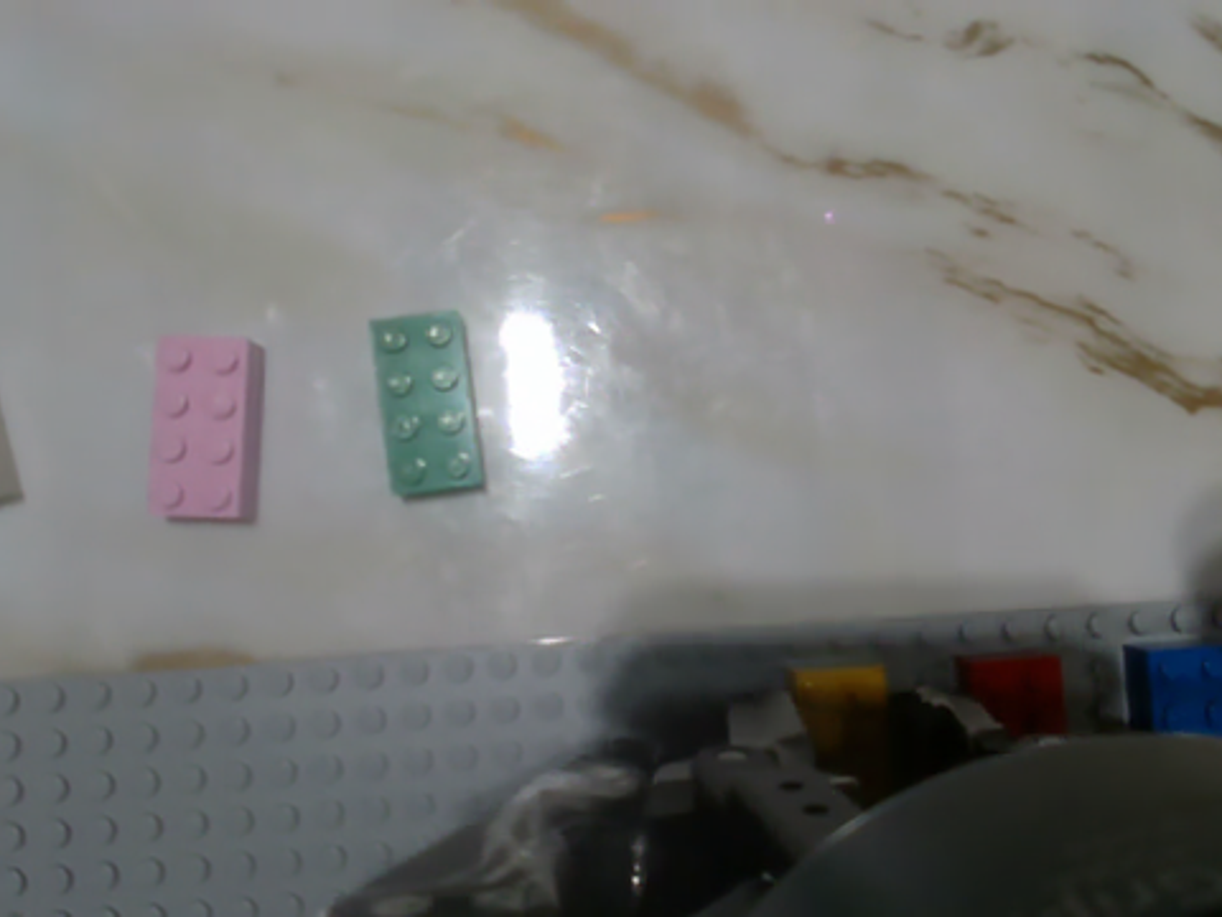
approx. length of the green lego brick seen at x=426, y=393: 0.031 m
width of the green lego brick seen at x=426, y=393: 0.016 m
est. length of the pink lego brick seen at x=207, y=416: 0.032 m
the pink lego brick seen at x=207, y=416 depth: 0.204 m
